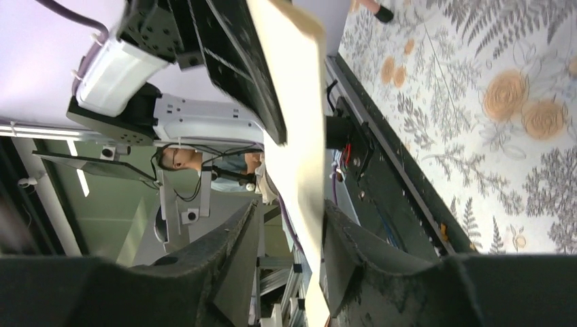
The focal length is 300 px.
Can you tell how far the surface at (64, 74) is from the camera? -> 0.727 m.
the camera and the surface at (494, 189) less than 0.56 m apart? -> Yes.
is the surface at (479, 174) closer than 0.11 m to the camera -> No.
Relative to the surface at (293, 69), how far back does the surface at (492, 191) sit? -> 0.128 m.
